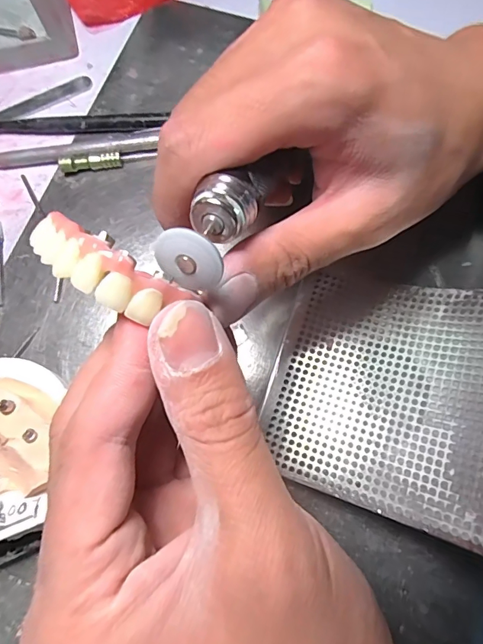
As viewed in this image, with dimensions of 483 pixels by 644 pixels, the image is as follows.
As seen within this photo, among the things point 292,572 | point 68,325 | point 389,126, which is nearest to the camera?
point 292,572

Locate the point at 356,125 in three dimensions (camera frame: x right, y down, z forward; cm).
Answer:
(3.2, -5.4, 11.7)

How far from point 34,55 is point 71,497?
27.1 cm

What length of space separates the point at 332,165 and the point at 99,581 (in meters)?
0.125

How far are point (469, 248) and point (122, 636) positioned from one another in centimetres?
21.8

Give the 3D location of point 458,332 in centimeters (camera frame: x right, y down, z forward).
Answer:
(9.0, 0.4, 17.7)

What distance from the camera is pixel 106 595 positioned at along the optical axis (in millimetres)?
93

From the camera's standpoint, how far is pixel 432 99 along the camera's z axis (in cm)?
12.8

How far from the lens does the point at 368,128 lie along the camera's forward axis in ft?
0.390

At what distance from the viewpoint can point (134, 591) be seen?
0.095m

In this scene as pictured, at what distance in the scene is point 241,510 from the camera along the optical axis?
0.095 m

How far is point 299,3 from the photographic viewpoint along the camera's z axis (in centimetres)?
11.9

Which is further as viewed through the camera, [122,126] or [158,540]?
[122,126]

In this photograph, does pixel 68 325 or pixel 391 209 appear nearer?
pixel 391 209

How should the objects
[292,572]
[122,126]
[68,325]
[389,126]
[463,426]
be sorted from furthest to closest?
[122,126]
[68,325]
[463,426]
[389,126]
[292,572]

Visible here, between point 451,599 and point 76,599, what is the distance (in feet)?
0.523

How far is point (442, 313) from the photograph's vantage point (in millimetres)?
184

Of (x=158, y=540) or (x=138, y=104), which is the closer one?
(x=158, y=540)

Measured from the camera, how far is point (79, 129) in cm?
24.3

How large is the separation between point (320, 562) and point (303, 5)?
0.143m

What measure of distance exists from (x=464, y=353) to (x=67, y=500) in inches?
5.94

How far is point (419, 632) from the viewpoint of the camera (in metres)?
0.176

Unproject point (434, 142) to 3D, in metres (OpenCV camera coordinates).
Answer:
(0.060, -0.055, 0.131)
